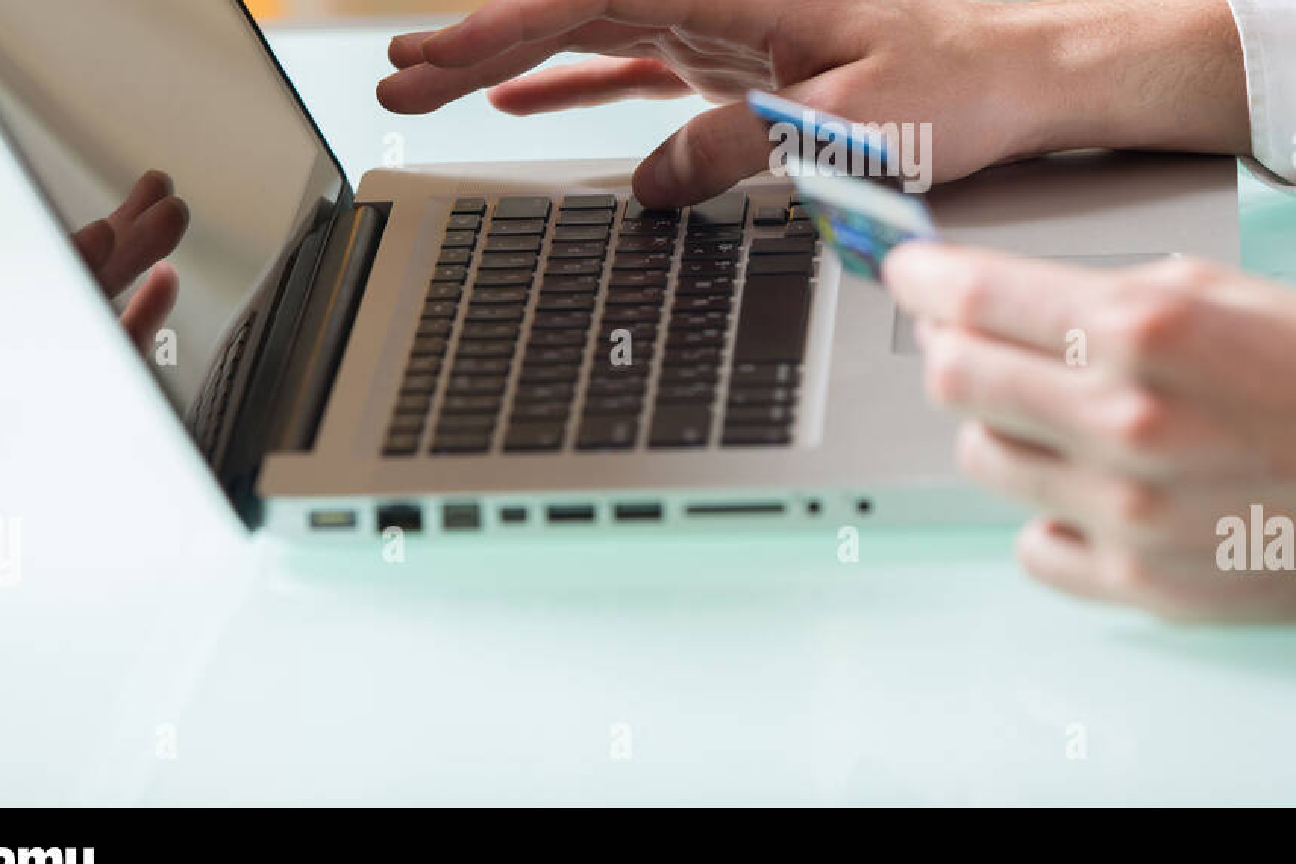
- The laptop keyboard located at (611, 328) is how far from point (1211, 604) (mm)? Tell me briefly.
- Best guess: 180 mm.
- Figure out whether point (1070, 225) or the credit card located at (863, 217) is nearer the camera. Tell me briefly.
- Closer: the credit card located at (863, 217)
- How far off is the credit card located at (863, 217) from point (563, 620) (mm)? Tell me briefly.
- Somewhere around 121 mm.
